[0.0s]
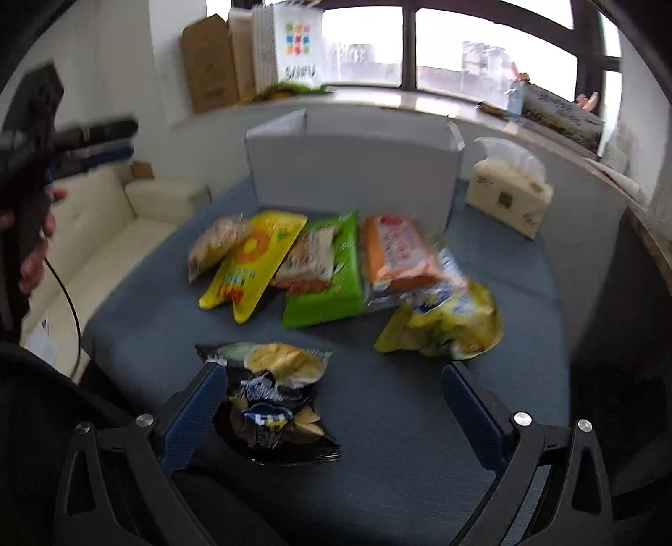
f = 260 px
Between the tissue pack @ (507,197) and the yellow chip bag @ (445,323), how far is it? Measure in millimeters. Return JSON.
{"result_mm": 276}
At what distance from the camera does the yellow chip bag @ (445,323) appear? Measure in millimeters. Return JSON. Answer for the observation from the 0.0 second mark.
{"result_mm": 164}
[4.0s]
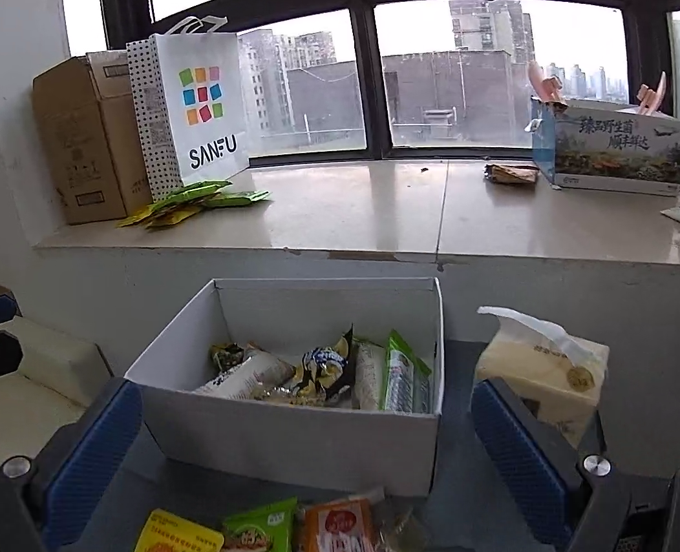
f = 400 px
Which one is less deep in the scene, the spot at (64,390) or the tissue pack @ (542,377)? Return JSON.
{"result": "tissue pack @ (542,377)"}
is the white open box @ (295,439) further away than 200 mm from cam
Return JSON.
{"result": true}
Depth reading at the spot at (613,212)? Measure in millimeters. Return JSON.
{"result_mm": 542}
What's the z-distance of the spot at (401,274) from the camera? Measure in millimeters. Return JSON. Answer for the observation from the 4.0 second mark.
{"result_mm": 503}
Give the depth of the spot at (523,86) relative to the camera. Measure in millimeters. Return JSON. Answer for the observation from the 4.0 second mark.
{"result_mm": 824}
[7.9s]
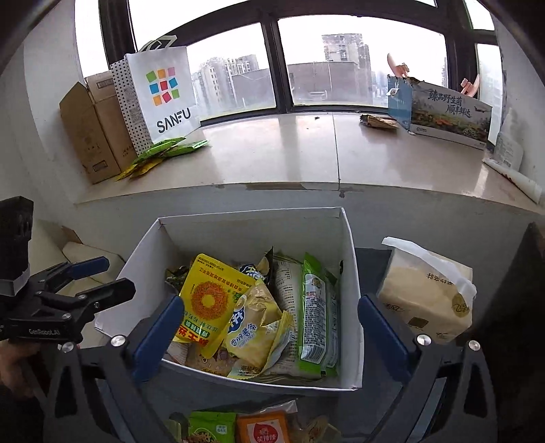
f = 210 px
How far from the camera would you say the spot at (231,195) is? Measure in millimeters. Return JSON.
{"result_mm": 337}
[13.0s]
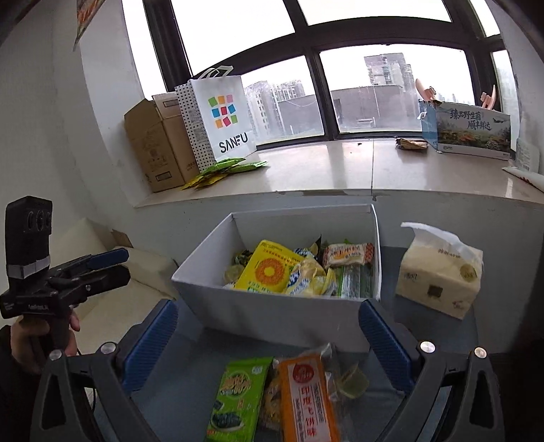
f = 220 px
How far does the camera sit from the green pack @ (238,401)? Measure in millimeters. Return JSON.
{"result_mm": 197}
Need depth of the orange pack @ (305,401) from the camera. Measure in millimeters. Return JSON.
{"result_mm": 175}
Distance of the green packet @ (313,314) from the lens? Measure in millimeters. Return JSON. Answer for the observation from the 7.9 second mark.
{"result_mm": 216}
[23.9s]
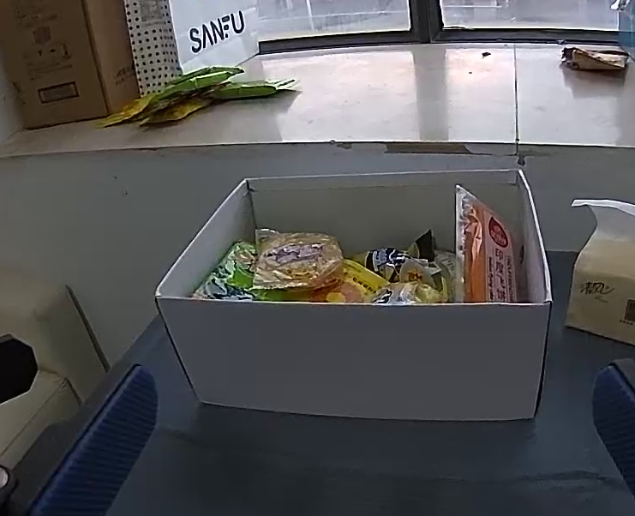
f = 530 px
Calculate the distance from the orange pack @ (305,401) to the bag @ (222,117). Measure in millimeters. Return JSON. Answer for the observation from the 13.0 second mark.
{"result_mm": 936}
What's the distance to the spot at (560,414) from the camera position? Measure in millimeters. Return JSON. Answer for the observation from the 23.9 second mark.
{"result_mm": 373}
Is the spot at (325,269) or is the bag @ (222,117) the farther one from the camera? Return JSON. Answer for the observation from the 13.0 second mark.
{"result": "bag @ (222,117)"}
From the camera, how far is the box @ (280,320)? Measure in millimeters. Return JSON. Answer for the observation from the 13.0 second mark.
{"result_mm": 251}
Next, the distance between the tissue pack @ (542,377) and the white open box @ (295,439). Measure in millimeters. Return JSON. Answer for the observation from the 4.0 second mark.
{"result_mm": 235}
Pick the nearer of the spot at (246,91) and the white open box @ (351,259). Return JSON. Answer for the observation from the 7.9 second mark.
{"result": "white open box @ (351,259)"}
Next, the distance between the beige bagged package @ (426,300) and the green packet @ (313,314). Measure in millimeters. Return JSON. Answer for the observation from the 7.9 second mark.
{"result_mm": 133}
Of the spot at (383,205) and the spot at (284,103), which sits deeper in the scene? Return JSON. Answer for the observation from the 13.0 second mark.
{"result": "spot at (284,103)"}
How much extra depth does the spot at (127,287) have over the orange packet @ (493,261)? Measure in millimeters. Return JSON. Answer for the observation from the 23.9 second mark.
{"result_mm": 435}
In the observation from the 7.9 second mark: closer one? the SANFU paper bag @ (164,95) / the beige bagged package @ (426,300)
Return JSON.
{"result": "beige bagged package"}
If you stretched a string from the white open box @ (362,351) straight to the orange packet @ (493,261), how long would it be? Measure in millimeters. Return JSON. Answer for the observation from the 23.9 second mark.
{"result_mm": 134}
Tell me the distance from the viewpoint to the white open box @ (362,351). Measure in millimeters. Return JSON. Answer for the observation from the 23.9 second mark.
{"result_mm": 368}
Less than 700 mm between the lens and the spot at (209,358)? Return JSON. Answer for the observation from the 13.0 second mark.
{"result": true}
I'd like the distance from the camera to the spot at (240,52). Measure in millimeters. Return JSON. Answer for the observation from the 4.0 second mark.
{"result_mm": 960}
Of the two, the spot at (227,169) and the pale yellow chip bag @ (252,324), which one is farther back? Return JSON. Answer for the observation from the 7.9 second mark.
{"result": "spot at (227,169)"}
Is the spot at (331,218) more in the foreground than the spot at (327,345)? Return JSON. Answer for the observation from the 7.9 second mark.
{"result": false}
